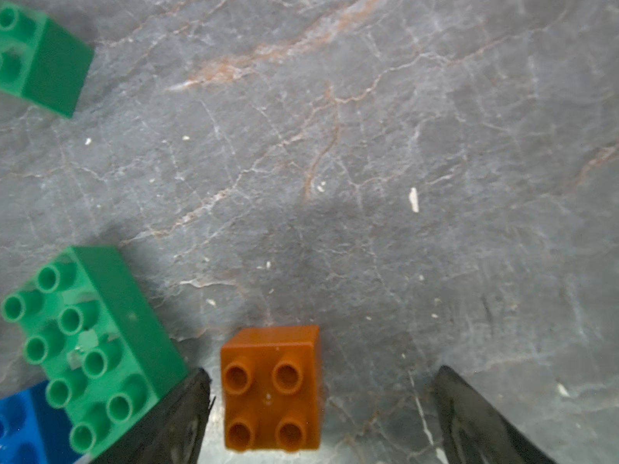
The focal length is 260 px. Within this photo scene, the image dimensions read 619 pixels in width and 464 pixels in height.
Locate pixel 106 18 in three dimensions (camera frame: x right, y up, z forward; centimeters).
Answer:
(-9.2, 9.0, 12.2)

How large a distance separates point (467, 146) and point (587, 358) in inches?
3.28

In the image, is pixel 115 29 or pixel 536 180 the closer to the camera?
pixel 536 180

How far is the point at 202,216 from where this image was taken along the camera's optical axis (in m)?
0.112

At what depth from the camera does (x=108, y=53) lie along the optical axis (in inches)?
4.77

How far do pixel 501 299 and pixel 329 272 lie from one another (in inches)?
2.57

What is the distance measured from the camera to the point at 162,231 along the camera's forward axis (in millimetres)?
115

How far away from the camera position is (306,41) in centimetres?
10.9

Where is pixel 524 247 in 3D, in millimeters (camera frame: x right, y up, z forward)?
(81, -5, 93)

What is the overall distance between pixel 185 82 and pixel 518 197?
0.143 metres

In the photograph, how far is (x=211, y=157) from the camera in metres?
0.113

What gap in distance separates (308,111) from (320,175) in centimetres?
2.6

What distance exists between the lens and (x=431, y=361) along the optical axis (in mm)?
96

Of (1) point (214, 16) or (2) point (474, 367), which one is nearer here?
(2) point (474, 367)

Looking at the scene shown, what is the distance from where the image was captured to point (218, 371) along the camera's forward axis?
0.108 meters

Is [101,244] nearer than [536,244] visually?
No

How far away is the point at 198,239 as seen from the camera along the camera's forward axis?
0.367ft

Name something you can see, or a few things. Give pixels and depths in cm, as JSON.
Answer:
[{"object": "orange brick", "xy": [271, 385], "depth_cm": 8.4}]
